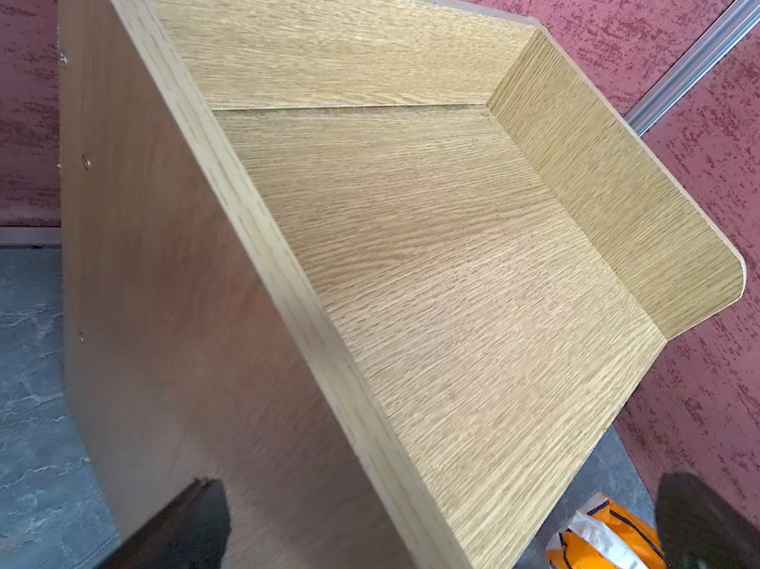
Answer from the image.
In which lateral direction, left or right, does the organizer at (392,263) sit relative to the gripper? left
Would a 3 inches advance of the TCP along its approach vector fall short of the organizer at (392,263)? yes
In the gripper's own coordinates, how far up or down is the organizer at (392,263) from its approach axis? 1.4 inches down
